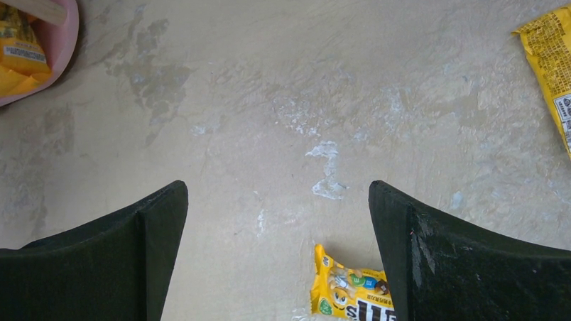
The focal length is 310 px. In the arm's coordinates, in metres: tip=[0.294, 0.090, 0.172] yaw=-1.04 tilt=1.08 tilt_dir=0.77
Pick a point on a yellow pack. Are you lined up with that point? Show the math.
Yellow pack: pixel (349, 290)
Spot straight below the gripper: (349, 191)
Offset right in the picture ≈ 0.004 m
Offset up in the picture ≈ -0.085 m
Picture right, in the arm's axes = (cos(yaw), sin(yaw)) = (cos(-1.04), sin(-1.04)) = (0.506, -0.862)
Picture up, in the arm's axes = (-sin(yaw), cos(yaw)) = (0.862, 0.506)
Move = offset right * picture right + offset up * picture up = 0.004 * (0.506, -0.862) + (-0.085) * (0.862, 0.506) = (-0.071, -0.046) m
Goal = tip + move = (0.294, 0.090) + (-0.071, -0.046) = (0.223, 0.044) m
Length of the move = sqrt((-0.071)^2 + (-0.046)^2) = 0.085 m
Lined up (within 0.02 m)? 0.085 >= 0.02, so no
